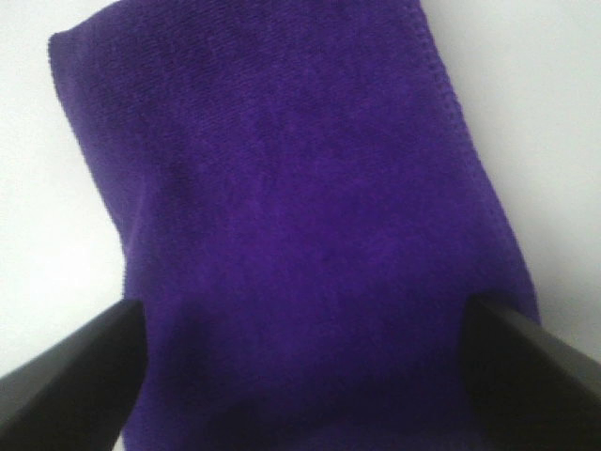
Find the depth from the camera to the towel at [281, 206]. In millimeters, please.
132 mm
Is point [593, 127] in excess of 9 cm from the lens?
Yes
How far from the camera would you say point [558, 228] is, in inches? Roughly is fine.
6 in
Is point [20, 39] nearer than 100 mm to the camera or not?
No
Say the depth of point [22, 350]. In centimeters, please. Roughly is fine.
17 cm
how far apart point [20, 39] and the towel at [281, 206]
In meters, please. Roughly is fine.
0.12 m
